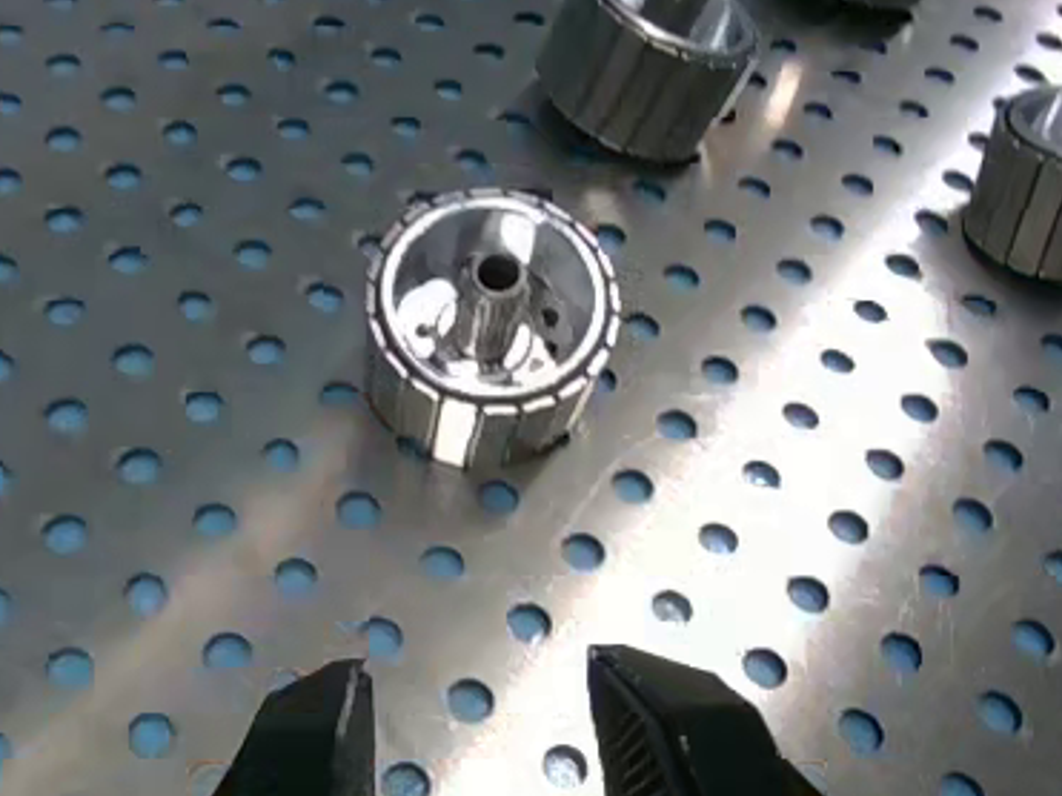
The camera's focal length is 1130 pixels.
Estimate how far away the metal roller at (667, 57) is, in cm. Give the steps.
Actual size ≈ 3.7 cm
Endpoints: (564, 6), (736, 92)
Apparent size = √((736 − 564)² + (92 − 6)²) = 192 px
Depth = focal length × actual size ÷ apparent size = 1130 × 3.7 ÷ 192 = 21.8 cm
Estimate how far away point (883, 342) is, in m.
0.204
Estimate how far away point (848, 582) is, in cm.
17.5
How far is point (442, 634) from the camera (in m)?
0.165
